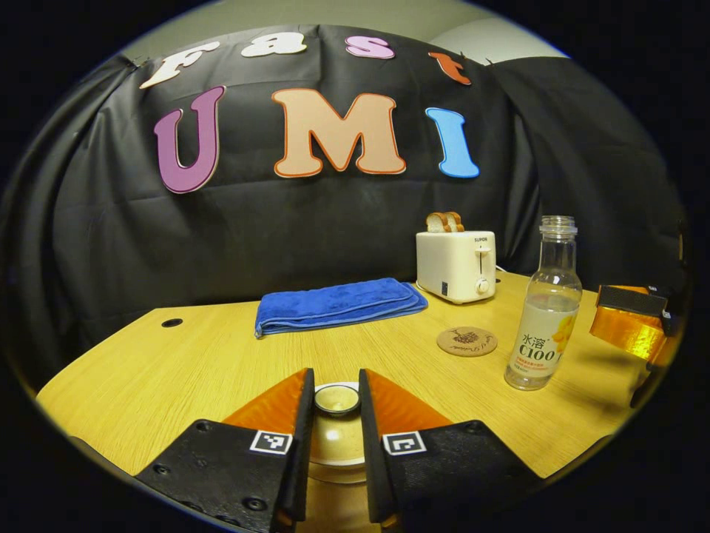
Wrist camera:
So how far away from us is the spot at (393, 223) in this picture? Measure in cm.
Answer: 60.5 cm.
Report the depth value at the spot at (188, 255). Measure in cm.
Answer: 49.8 cm.
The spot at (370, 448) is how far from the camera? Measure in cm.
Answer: 6.6 cm.
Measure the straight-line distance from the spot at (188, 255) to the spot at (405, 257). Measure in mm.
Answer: 575 mm.
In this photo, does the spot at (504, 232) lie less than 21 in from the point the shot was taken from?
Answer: Nope.
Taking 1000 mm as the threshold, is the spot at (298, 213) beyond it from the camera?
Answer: Nope.
